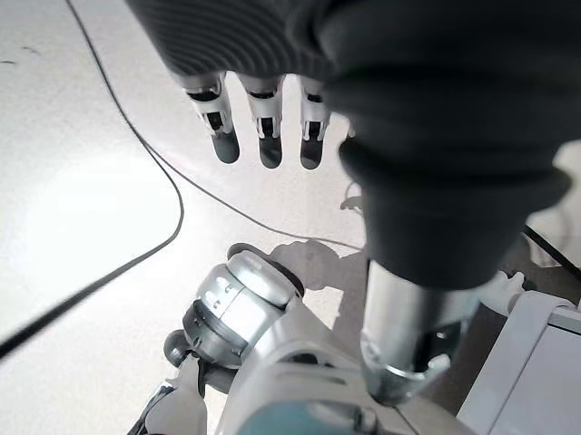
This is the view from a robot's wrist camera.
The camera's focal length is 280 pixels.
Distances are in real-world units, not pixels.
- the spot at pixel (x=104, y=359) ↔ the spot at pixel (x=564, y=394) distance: 80.6cm
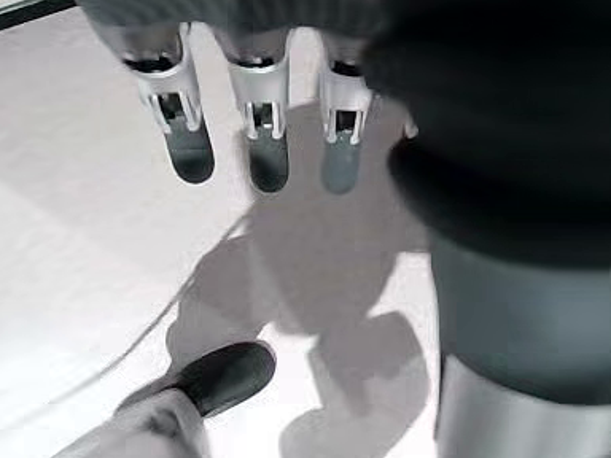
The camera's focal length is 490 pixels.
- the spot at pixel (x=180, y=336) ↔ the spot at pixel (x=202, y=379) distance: 6.7cm
